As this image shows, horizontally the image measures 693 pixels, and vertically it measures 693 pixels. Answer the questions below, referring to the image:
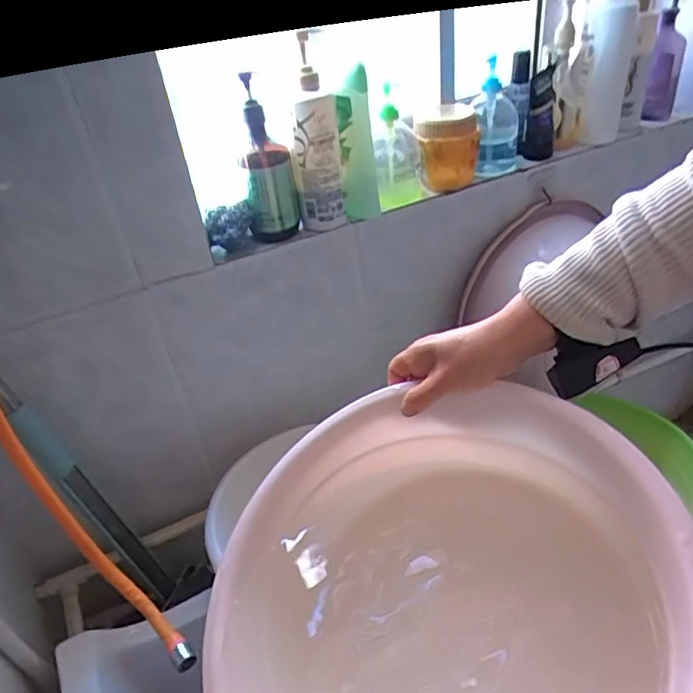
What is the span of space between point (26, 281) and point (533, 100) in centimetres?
75.4

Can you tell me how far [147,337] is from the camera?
2.460 ft

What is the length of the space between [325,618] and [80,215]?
54.3 cm

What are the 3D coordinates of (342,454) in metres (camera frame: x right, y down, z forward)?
(-0.004, 0.101, 0.531)

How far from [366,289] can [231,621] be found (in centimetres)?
53.8

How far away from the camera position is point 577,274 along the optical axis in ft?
1.458

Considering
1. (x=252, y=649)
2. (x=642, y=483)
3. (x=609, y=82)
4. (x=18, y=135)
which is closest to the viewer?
(x=642, y=483)

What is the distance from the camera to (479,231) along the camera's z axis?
3.094 feet

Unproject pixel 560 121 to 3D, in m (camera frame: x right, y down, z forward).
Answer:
(0.354, -0.372, 0.940)

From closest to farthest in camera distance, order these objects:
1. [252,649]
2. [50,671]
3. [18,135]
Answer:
[252,649]
[18,135]
[50,671]

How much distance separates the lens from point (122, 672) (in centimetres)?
72.9

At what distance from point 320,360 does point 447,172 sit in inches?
13.91

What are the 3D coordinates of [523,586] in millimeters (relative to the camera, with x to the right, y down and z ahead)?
(159, 215, 509)

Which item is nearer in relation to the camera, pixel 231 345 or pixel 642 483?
pixel 642 483

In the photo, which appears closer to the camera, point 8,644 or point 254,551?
point 254,551

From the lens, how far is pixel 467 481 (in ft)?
1.855

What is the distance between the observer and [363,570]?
0.529 m

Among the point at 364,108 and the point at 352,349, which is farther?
the point at 352,349

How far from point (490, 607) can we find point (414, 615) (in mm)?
68

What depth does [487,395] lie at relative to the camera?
0.474 metres

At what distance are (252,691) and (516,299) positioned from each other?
14.53 inches

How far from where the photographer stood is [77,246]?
2.273 ft

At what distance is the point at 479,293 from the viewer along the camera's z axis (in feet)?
3.110
